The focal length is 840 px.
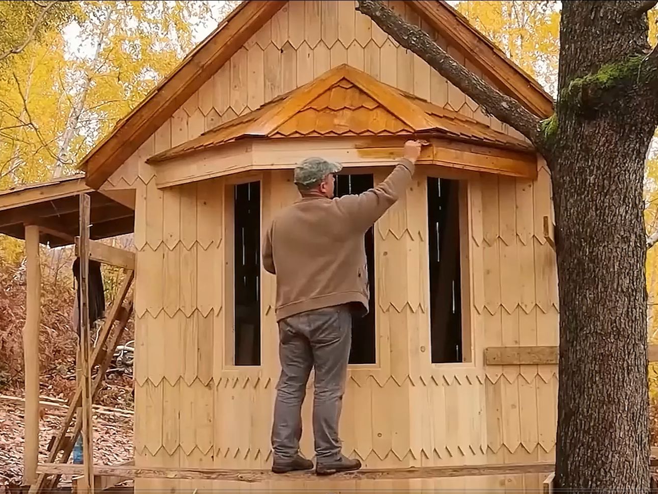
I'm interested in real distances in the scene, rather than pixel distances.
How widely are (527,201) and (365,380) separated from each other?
1.87 meters

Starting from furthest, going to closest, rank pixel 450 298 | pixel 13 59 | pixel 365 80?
1. pixel 13 59
2. pixel 450 298
3. pixel 365 80

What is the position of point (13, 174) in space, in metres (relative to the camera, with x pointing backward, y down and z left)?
(-16.95, -1.46, 6.36)

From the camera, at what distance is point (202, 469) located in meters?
6.16

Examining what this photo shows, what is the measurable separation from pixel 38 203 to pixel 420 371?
3695mm

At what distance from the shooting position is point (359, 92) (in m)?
6.08

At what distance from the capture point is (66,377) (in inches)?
637

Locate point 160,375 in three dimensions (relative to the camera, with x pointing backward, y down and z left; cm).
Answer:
(-646, 99, 130)

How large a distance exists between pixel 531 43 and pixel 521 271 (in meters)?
10.0

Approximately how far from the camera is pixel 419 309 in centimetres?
595

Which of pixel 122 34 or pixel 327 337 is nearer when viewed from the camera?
pixel 327 337

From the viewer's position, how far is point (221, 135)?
6.09 meters

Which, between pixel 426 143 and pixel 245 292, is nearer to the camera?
pixel 426 143

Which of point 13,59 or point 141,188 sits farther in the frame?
point 13,59

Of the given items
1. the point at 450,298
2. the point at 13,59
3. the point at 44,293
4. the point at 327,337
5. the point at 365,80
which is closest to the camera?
the point at 327,337

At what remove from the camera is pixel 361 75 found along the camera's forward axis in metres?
6.38

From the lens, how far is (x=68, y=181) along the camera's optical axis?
7.12 metres

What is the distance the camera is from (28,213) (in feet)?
25.1

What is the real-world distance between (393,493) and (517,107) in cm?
277

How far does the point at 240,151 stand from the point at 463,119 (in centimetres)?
173

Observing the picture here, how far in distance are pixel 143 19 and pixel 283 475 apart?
47.5ft

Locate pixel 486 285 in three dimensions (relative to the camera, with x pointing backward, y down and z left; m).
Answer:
(-6.27, 0.29, -1.18)

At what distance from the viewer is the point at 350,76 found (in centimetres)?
626
